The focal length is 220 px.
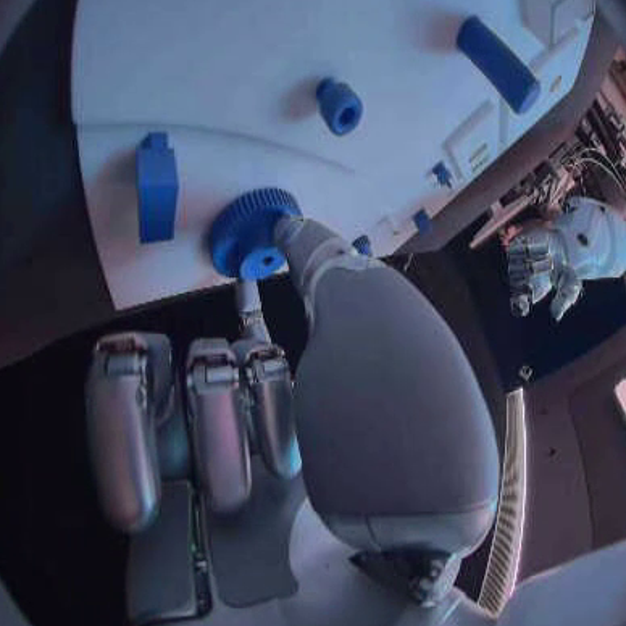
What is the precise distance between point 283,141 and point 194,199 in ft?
0.152

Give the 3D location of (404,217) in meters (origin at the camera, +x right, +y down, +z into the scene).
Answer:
(0.113, -0.096, 0.248)

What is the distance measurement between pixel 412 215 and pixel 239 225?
0.775 feet

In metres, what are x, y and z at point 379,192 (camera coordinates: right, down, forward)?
(0.058, -0.083, 0.172)

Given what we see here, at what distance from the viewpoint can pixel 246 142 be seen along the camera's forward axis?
0.078 metres

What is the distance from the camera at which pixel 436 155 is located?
0.509 feet

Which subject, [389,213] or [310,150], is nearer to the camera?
[310,150]

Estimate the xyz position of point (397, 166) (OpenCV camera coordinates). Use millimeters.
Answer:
(66, -90, 147)

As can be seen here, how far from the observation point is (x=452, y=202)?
29.4cm

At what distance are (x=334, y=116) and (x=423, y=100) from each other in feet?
0.238

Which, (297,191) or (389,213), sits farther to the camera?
(389,213)

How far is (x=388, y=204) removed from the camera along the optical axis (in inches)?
7.77

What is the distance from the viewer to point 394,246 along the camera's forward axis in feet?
1.105

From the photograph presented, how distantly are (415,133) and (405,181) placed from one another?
0.207 feet

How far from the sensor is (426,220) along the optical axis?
0.831 ft

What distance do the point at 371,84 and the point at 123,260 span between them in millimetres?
134

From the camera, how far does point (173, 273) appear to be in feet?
0.395

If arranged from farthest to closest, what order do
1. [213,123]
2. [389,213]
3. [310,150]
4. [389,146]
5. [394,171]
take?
[389,213]
[394,171]
[389,146]
[310,150]
[213,123]

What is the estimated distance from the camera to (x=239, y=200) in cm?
10.3

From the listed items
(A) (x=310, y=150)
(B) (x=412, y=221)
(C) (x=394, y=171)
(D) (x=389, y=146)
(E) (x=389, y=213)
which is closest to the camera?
(A) (x=310, y=150)

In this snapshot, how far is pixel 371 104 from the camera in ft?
0.253

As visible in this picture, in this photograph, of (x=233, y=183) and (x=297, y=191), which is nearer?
(x=233, y=183)
